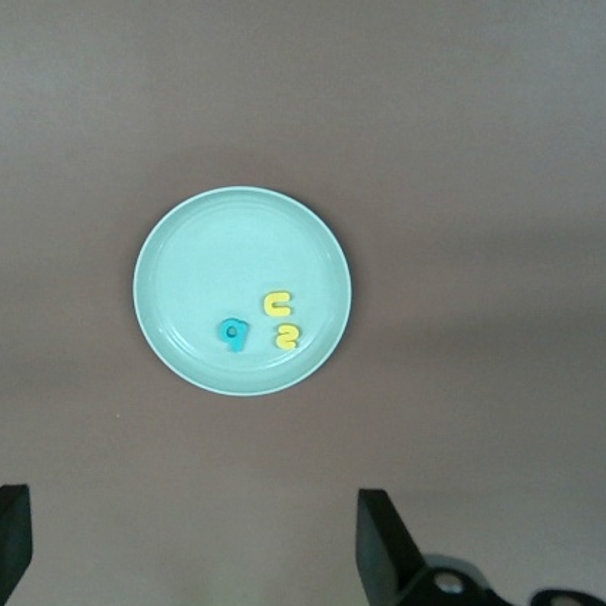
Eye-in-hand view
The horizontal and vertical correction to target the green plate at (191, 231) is 2.7 centimeters to the left and 8.0 centimeters up.
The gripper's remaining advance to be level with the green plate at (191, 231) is 36.2 centimeters.
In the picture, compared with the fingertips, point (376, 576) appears lower.
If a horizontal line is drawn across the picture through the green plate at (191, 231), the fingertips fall below it.
